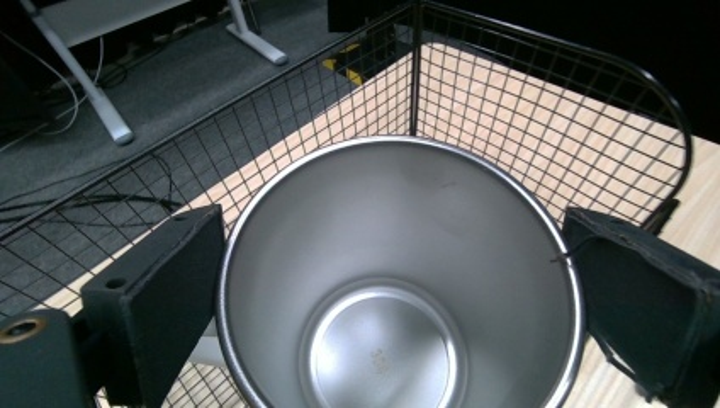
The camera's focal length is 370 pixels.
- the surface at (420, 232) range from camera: 11.5 cm.
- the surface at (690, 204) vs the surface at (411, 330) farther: The surface at (690, 204).
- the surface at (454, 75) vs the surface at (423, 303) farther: The surface at (454, 75).
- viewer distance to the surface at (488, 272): 10.4 cm.
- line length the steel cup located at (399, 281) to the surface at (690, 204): 36.0 cm.
